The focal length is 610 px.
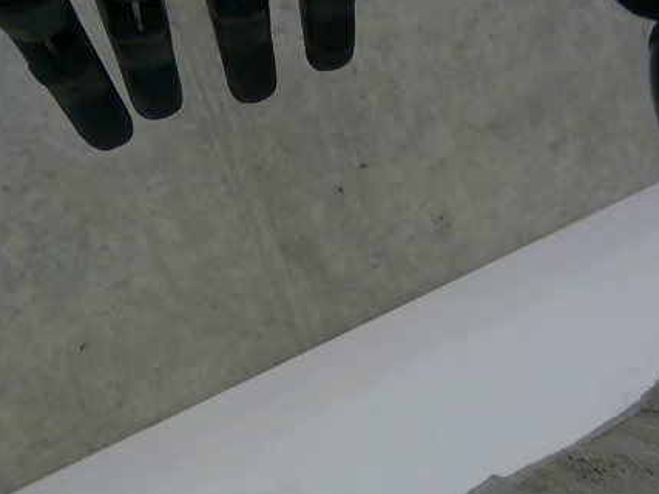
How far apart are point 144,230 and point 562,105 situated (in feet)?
1.819

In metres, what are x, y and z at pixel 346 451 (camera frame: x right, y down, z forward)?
(0.012, 0.147, 0.424)

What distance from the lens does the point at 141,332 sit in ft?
1.959

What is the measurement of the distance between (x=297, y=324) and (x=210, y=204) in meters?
0.157

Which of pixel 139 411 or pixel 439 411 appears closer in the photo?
pixel 439 411

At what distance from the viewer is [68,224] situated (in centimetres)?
57.4

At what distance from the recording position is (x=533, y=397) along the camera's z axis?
0.420 meters

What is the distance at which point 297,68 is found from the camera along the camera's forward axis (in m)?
0.661

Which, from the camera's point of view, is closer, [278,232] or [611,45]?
[278,232]

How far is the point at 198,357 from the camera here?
618mm

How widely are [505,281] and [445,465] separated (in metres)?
0.338

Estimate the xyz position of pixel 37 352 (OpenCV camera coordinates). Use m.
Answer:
(-0.271, 0.099, 0.561)

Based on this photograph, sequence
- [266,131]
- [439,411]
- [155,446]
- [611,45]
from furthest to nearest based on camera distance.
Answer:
[611,45]
[266,131]
[155,446]
[439,411]

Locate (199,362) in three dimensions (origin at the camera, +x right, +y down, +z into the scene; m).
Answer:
(-0.133, 0.119, 0.619)

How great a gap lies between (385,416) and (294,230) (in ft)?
0.861

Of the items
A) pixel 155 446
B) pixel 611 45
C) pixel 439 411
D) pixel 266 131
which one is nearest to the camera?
pixel 439 411

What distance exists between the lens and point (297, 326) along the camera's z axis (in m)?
0.659

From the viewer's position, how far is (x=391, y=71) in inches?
27.75

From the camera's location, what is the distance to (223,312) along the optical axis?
62.9 cm

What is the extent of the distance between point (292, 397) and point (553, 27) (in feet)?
1.923

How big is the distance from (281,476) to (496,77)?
0.559m

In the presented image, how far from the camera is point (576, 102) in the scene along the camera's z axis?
0.813 meters

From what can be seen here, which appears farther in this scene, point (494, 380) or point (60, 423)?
point (60, 423)
